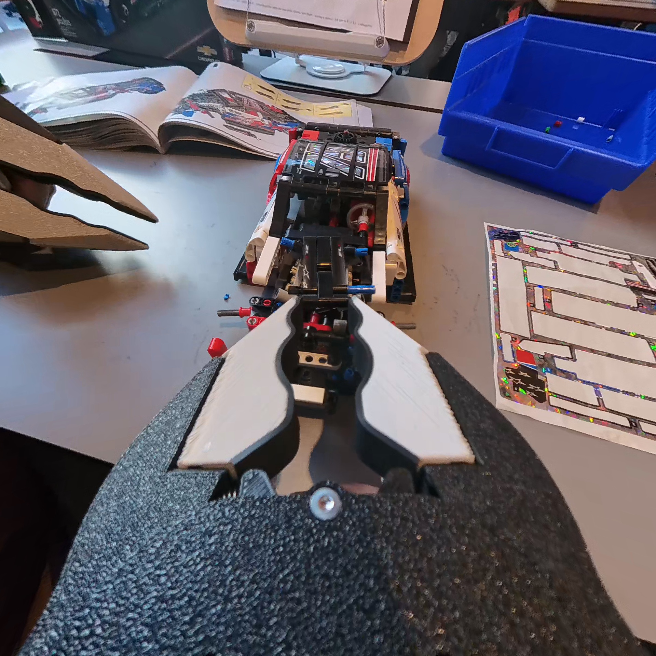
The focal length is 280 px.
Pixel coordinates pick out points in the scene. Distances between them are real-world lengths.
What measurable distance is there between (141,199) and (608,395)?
0.42m

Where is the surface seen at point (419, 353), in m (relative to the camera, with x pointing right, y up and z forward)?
(0.032, -0.009, 0.097)

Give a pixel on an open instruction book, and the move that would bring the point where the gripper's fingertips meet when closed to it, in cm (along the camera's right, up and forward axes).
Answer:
(142, 103), offset (-22.1, 25.4, 17.5)

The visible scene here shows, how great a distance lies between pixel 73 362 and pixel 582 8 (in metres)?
1.91

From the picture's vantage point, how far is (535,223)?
28.6 centimetres

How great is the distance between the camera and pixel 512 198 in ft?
1.02

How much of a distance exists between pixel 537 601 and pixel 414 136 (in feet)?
1.59

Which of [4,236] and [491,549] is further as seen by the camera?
[4,236]

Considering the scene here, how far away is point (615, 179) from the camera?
0.28 m

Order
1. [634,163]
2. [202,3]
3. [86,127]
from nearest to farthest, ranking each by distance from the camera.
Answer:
[634,163] → [86,127] → [202,3]

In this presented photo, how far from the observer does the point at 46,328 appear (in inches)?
7.48

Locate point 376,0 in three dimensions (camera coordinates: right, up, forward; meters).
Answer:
(0.067, 0.457, 0.384)

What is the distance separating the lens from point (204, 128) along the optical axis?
31.1cm

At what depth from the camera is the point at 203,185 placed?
11.79 inches

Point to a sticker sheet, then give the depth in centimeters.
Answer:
(575,319), 21.4 centimeters

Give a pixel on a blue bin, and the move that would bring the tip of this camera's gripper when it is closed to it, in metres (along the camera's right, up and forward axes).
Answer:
(554, 106), offset (0.373, 0.351, 0.301)

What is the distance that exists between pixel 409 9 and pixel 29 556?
705mm

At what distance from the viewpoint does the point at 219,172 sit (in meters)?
0.32

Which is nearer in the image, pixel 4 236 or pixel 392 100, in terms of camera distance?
pixel 4 236

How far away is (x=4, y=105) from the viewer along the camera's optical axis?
0.17 meters

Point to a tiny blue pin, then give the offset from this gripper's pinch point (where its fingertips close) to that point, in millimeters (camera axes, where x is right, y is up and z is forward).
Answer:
(226, 295), offset (-78, 11, 60)

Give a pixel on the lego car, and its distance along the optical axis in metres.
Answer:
[333,166], 0.194 metres
